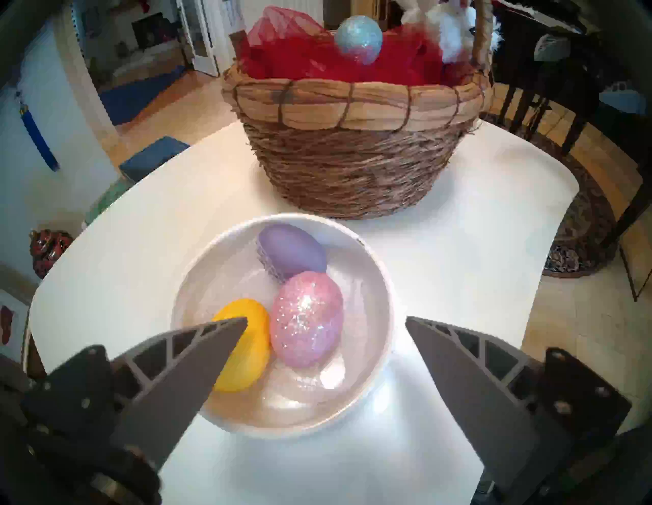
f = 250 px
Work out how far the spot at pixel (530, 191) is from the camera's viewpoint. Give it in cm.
Around 27.0 centimetres

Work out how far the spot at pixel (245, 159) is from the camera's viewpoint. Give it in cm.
Around 31.6 centimetres

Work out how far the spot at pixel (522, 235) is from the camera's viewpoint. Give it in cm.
Around 23.3 centimetres

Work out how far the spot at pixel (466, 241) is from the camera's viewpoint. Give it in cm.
Around 23.1 centimetres

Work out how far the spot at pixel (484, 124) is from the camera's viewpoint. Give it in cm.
Around 36.0 centimetres

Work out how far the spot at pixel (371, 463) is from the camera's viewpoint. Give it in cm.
Around 13.6 centimetres

